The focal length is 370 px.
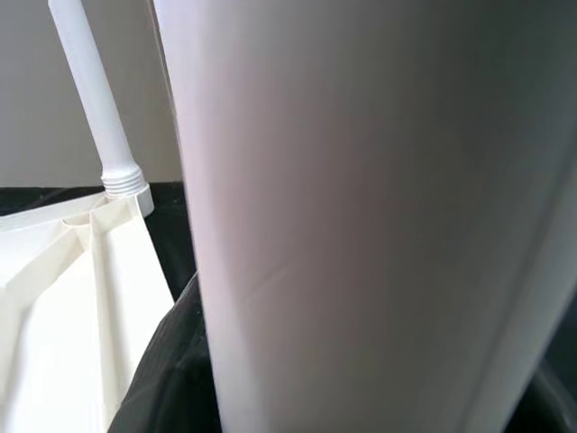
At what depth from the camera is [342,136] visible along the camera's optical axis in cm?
4.6

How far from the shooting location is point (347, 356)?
2.27 inches

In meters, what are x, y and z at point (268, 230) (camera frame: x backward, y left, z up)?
(-0.052, 0.003, -0.003)

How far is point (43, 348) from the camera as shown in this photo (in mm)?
281

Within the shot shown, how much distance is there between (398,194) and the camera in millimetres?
48

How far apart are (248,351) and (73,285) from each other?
35.8cm

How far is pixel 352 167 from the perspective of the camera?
0.155ft

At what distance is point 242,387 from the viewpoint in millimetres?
62

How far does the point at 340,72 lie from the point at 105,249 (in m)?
0.397

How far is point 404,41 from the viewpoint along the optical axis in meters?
0.041

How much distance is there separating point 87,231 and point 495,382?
40.8cm

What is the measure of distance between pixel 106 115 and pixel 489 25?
1.363 feet

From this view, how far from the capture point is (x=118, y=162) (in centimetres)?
39.4

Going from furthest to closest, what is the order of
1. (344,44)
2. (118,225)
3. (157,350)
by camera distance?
(118,225) > (157,350) > (344,44)

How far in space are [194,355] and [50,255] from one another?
0.382 metres

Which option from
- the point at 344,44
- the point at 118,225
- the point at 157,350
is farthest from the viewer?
the point at 118,225

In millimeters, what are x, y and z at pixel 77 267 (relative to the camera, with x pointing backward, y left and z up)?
(-375, 217, -56)

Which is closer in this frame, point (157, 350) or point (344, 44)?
point (344, 44)

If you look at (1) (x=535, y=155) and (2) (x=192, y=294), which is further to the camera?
(2) (x=192, y=294)

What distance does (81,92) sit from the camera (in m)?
0.379

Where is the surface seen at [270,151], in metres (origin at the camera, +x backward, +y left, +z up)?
(-0.049, 0.002, 0.008)

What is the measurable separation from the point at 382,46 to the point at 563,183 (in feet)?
0.104

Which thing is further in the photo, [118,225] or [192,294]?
[118,225]
